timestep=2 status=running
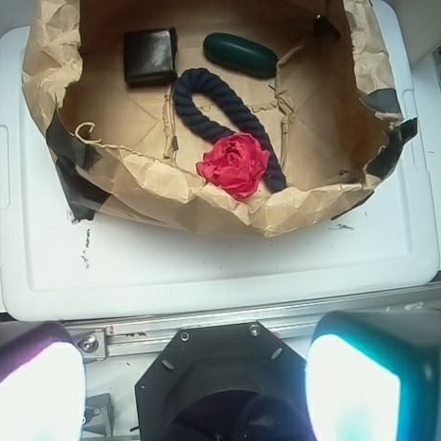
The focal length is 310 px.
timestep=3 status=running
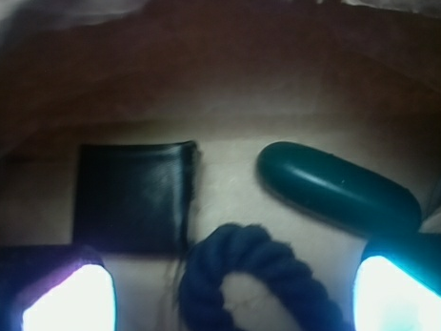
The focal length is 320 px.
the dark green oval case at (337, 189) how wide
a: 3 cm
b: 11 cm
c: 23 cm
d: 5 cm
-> a: 3 cm
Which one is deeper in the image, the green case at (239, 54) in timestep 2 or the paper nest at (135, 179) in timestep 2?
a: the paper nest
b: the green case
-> b: the green case
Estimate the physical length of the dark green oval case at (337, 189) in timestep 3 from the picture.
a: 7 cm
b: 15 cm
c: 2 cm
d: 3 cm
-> a: 7 cm
